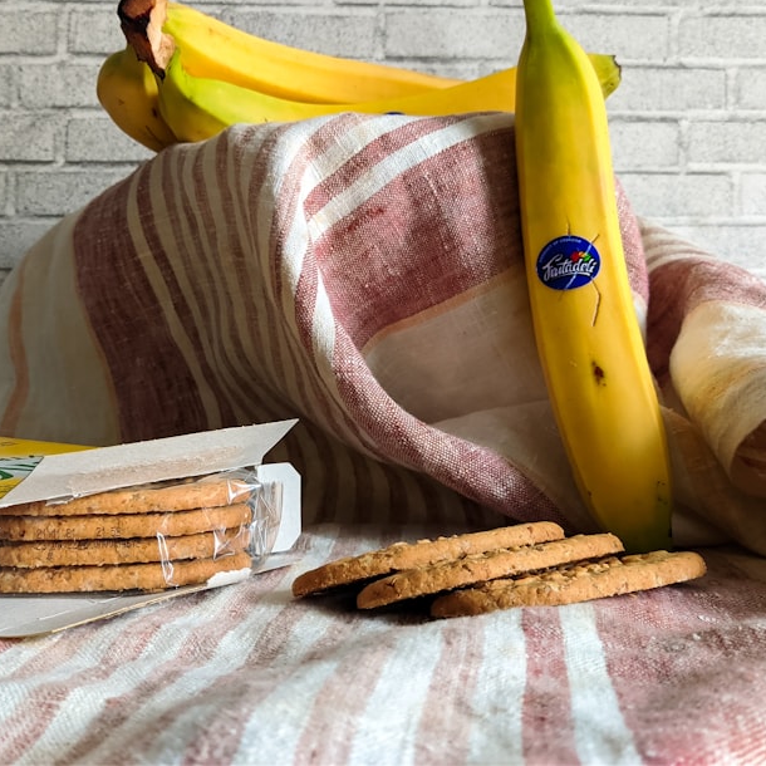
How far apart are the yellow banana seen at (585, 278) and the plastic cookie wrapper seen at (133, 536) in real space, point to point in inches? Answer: Around 6.7 inches
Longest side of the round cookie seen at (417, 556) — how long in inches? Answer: Around 2.8 inches
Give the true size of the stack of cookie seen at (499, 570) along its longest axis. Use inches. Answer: Around 4.2 inches
